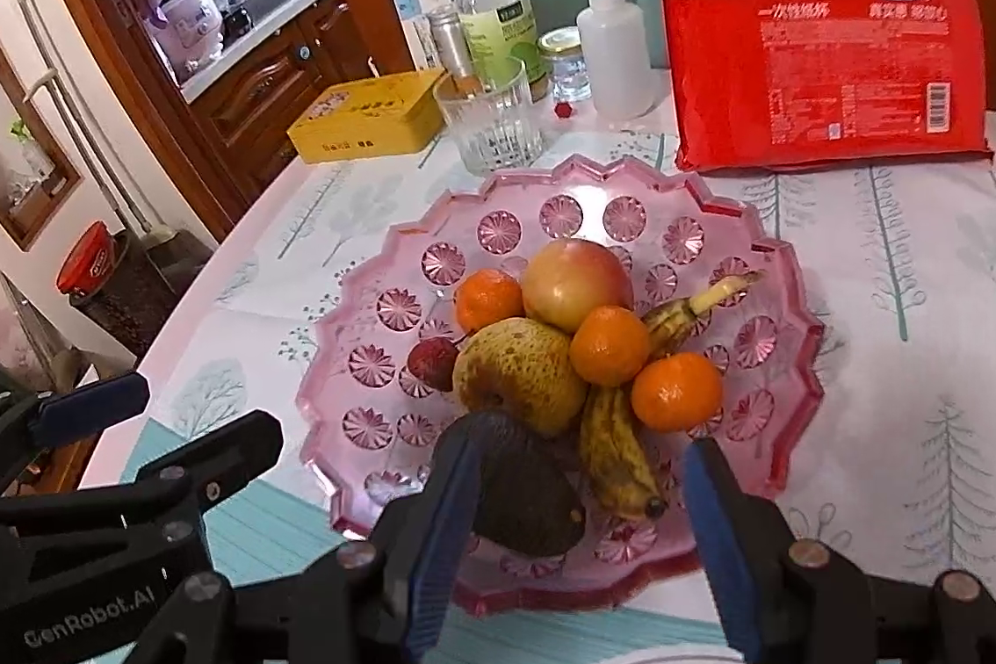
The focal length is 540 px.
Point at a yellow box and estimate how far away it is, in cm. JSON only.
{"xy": [365, 116], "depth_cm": 51.0}
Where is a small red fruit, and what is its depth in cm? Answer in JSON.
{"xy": [434, 357], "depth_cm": 29.8}
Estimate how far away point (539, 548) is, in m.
0.209
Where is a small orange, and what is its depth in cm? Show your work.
Location: (677, 393)
Opposite edges: (633, 409), (720, 377)
Size in pixels = sqrt((720 - 633)^2 + (409 - 377)^2) = 93 px
Real size ≈ 4.4 cm
Distance from the camera = focal length * real size / size in pixels = 540 * 4.4 / 93 = 25.5 cm
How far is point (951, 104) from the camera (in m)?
0.339
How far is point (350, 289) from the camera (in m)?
0.317
